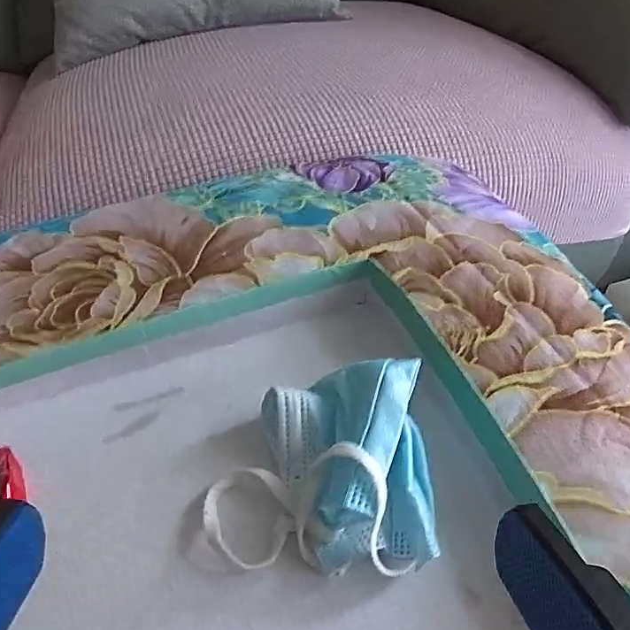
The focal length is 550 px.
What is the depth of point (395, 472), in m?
0.196
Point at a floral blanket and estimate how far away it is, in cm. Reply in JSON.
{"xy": [592, 413], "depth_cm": 22.6}
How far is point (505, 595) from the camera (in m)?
0.184
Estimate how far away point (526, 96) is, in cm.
51.8
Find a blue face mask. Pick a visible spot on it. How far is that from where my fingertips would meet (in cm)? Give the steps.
Where the fingertips would meet: at (270, 495), depth ≈ 12.9 cm
Blue face mask: at (351, 485), depth ≈ 18.7 cm
Forward = object depth - fingertip depth = 18.7 - 12.9 = 5.8 cm
Right of the fingertips ≈ 2.9 cm
Down from the fingertips ≈ 1.3 cm
Total distance = sqrt(forward^2 + right^2 + down^2) = sqrt(5.8^2 + 2.9^2 + 1.3^2) = 6.6 cm
